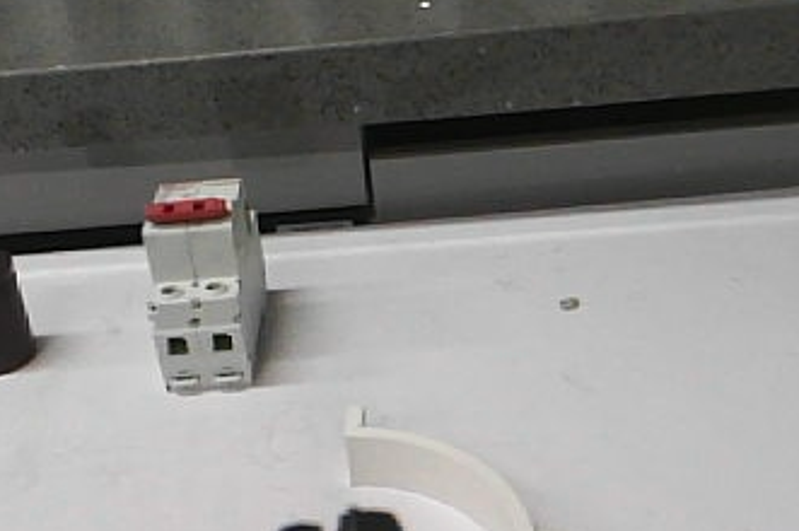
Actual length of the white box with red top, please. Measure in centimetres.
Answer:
8 cm.
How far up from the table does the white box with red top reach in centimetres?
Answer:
Its top is 7 cm up.
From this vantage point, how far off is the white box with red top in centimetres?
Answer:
I'd say 45 cm.
